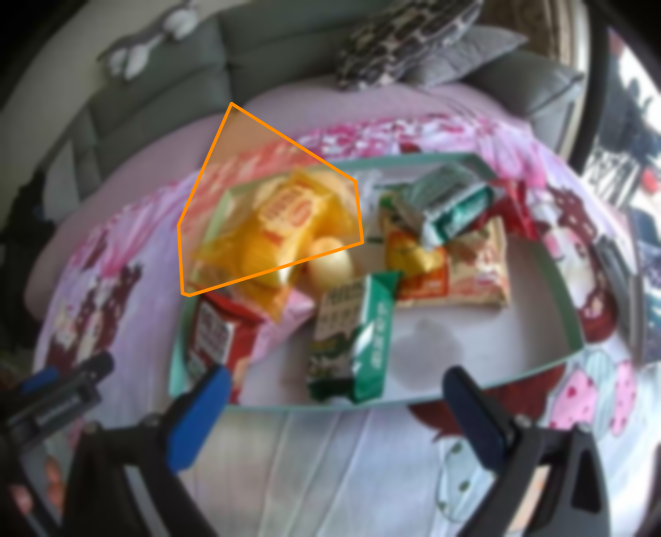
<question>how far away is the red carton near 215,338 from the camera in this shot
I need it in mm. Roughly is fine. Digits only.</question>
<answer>138</answer>
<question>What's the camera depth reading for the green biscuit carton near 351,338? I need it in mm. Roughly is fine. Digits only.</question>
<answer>132</answer>
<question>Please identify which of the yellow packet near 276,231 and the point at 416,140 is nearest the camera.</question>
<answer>yellow packet near 276,231</answer>
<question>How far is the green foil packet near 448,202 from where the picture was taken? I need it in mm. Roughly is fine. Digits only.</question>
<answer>140</answer>
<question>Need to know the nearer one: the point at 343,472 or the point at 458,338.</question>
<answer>point at 343,472</answer>
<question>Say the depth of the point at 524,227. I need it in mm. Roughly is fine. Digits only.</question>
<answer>145</answer>
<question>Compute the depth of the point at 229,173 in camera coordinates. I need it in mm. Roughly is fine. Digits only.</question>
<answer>336</answer>
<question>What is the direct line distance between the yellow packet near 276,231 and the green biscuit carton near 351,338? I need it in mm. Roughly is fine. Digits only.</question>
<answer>71</answer>
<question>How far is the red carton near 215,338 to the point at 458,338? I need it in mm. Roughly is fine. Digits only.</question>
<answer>157</answer>
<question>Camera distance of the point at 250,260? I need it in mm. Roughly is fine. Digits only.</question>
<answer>137</answer>
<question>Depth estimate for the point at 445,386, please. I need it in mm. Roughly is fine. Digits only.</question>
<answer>101</answer>
